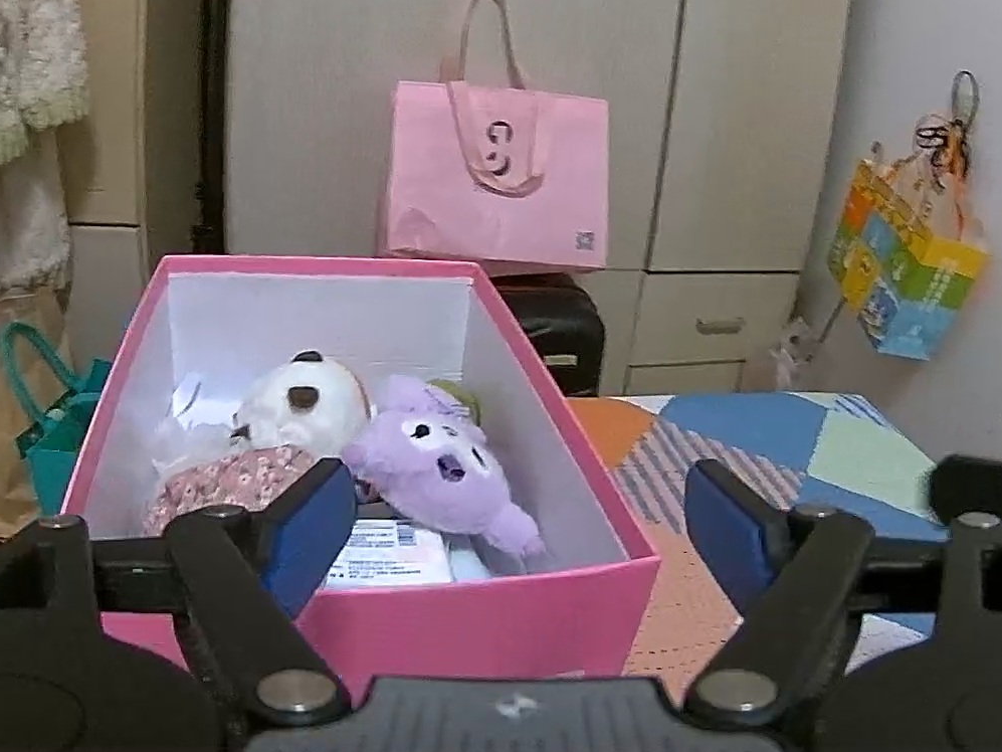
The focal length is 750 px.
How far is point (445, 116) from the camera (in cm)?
103.9
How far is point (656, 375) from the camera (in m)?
1.40
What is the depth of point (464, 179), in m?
1.03
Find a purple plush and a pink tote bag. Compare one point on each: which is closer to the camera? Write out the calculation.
Purple plush: at (432, 464), depth: about 33.4 cm
Pink tote bag: at (499, 178), depth: about 104.5 cm
Depths: 33.4 < 104.5
Answer: purple plush
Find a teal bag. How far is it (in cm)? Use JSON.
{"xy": [52, 441], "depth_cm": 90.3}
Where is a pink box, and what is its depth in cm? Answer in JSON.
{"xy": [220, 319], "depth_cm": 45.2}
